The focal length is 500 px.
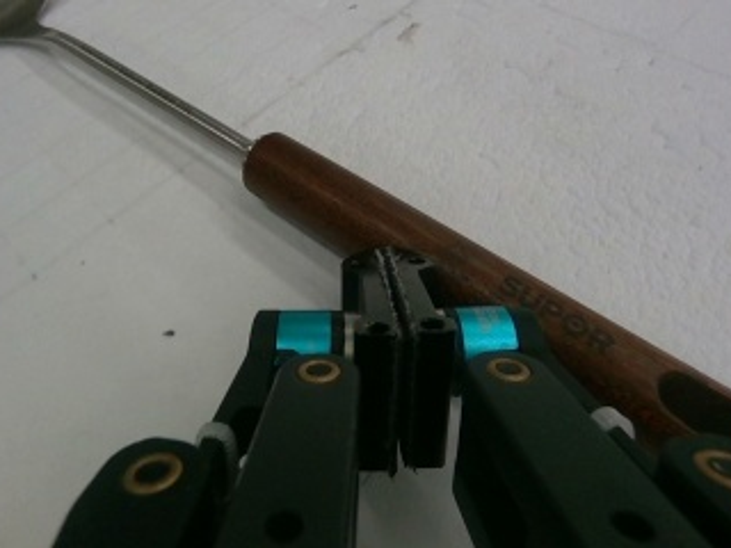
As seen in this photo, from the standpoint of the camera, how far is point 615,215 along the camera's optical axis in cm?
12.2

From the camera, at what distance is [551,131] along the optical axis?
0.137 metres

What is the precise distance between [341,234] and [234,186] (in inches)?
1.62

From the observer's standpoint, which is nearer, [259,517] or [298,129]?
[259,517]

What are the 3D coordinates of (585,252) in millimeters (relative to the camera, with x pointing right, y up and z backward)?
(50, 5, -117)

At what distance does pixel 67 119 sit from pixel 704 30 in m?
0.197

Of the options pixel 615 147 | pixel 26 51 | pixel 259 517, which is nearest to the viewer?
pixel 259 517

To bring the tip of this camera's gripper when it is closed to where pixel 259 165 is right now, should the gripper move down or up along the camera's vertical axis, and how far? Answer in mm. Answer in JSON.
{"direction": "up", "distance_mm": 33}

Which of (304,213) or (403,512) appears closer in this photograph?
(403,512)

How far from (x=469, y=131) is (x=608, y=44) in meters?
0.057

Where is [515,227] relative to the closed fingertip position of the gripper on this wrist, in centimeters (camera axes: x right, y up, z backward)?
(3.5, 1.8, -0.8)

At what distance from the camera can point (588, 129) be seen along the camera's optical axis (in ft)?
0.448

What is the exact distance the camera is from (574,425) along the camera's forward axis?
5.5cm

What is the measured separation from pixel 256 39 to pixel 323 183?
8.2 cm

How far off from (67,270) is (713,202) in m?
0.158

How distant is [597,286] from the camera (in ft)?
0.368

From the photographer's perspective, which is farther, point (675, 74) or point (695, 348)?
point (675, 74)

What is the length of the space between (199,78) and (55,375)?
101mm

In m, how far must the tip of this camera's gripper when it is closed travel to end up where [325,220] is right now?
0.021

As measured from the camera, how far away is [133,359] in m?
0.107

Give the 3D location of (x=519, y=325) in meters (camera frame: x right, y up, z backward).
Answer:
(0.023, -0.008, -0.077)

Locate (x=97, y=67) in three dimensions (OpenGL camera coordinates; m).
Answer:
(-0.091, 0.070, -0.161)

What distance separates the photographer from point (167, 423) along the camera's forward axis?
9.9 cm

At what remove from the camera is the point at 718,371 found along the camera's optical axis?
0.101 metres

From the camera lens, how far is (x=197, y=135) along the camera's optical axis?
0.143 m

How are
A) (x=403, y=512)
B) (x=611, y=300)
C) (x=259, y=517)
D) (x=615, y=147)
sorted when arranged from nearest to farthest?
1. (x=259, y=517)
2. (x=403, y=512)
3. (x=611, y=300)
4. (x=615, y=147)

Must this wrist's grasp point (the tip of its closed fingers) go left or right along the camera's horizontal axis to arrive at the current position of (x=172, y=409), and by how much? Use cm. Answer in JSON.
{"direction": "left", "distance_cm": 4.1}
